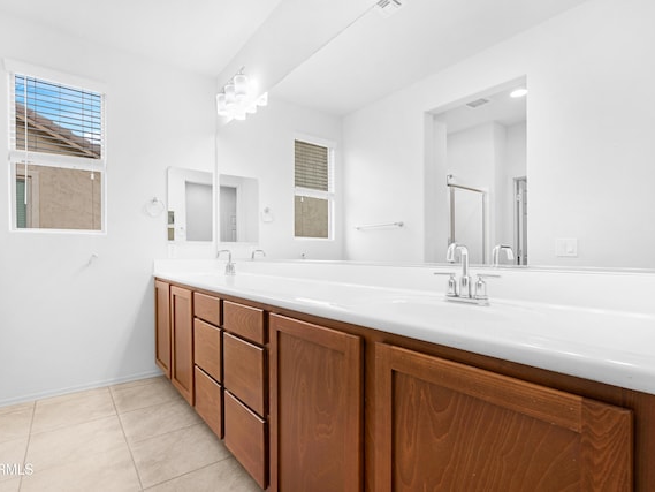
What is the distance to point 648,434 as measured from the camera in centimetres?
48

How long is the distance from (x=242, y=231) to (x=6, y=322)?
63.2 inches

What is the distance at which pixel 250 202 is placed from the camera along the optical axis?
2.50 meters

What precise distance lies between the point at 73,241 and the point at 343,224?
199 cm

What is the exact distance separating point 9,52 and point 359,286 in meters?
2.69

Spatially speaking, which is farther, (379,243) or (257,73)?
(257,73)

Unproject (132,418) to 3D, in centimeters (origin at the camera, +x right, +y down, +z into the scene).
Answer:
(-116, 103, 208)

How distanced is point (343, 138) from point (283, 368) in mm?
1154

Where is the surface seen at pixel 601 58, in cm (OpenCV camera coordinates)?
(78, -53, 103)

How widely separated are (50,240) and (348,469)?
8.25 ft

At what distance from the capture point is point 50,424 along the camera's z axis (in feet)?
6.57

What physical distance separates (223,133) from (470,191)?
88.8 inches

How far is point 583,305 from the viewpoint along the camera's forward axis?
1.05m

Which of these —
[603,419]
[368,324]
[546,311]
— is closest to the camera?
[603,419]

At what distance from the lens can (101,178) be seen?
258cm

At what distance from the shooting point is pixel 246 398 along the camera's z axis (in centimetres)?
140

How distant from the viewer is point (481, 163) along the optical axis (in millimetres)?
1290

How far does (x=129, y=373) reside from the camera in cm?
268

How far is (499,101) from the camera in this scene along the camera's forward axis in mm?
1265

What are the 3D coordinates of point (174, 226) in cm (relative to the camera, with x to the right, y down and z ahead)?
(-125, -16, 285)

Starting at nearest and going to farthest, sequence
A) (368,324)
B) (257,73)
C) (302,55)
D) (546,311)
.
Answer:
(368,324) → (546,311) → (302,55) → (257,73)

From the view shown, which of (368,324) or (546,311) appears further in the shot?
(546,311)

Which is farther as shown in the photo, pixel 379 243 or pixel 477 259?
pixel 379 243
